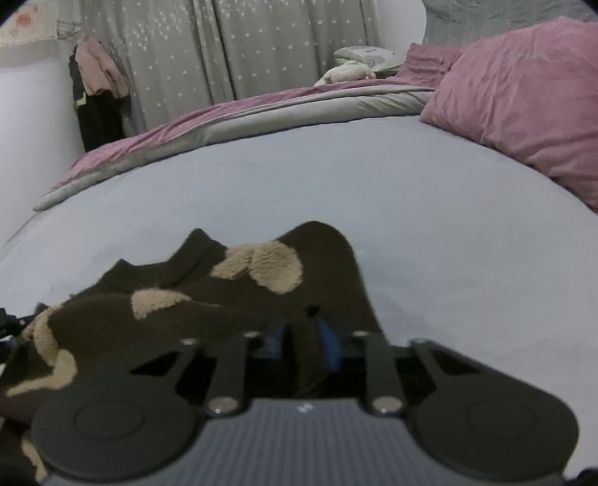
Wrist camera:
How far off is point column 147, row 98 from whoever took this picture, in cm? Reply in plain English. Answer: The depth is 177.8 cm.
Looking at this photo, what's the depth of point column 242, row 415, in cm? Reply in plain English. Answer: Roughly 5.2 cm from the viewpoint.
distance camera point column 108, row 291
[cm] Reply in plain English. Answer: I'd estimate 24.2 cm.
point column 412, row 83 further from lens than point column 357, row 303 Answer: yes
